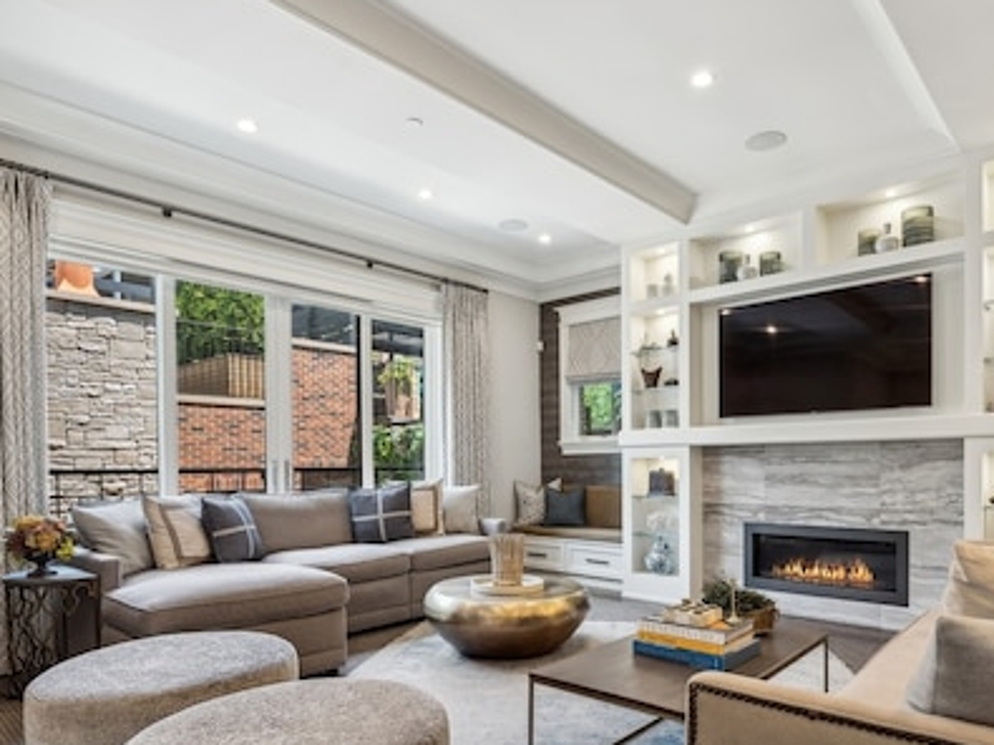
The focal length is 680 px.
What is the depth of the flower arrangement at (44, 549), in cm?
294.1
